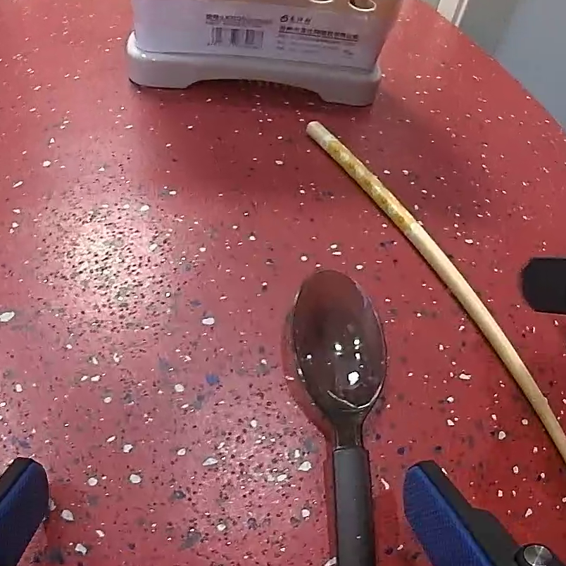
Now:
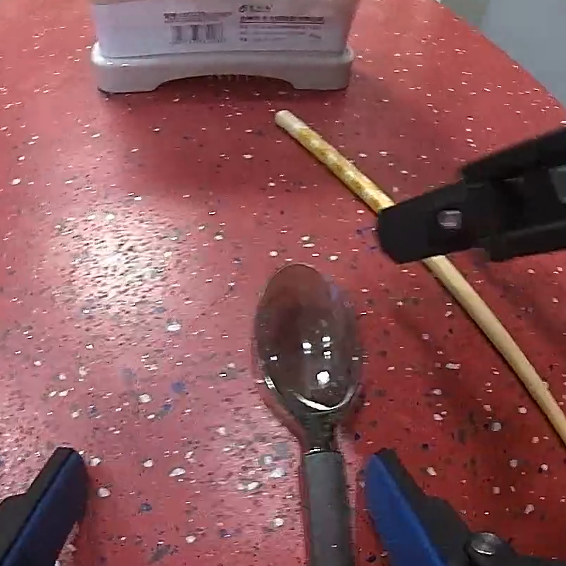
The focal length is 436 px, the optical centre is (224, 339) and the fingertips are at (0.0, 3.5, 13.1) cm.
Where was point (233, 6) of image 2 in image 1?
[275, 15]
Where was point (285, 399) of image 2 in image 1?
[315, 396]
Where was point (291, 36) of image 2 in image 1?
[325, 50]
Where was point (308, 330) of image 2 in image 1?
[338, 333]
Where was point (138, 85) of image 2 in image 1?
[172, 81]
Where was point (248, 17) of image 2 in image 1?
[288, 27]
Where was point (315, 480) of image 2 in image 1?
[342, 474]
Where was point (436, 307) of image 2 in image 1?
[451, 321]
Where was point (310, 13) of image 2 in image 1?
[346, 29]
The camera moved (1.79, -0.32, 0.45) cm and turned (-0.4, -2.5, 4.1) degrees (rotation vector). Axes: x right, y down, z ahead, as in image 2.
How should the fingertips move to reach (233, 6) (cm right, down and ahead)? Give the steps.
Match in image 1: (275, 15)
Lens distortion: too large to triangulate
Estimated depth ≈ 17.3 cm
Right of the camera ≈ 0.4 cm
Down from the camera ≈ -16.8 cm
From the fingertips = (right, down, depth) − fingertips = (0.4, -16.8, 17.3) − (0.0, 3.5, 13.1) = (0.4, -20.3, 4.2) cm
If I closed now, would that point be between the fingertips? no
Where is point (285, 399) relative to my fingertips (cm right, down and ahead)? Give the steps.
Match in image 1: (315, 396)
Lens distortion: small
With the camera's turn undone = (315, 396) rotated by (0.4, 2.5, -4.1) degrees = (339, 386)
Disparity in x = 339 − 285 = 54 px
Pixels from centre = 339 − 224 = 115 px
Depth = (focal length × move right − pixels from centre × move ahead) / disparity = (436 × 1.79 − 115 × 0.45) / 54 = (780.44 − 51.75) / 54 = 728.69 / 54 = 13.5 cm
Right of the camera = (x − centre x) × depth / focal length = (285 − 224) × 13.5 / 436 = 1.9 cm
Down from the camera = (y − centre y) × depth / focal length = (399 − 339) × 13.5 / 436 = 1.9 cm
From the fingertips = (right, down, depth) − fingertips = (1.9, 1.9, 13.5) − (0.0, 3.5, 13.1) = (1.9, -1.6, 0.4) cm
If I closed now, would that point be between the fingertips? maybe
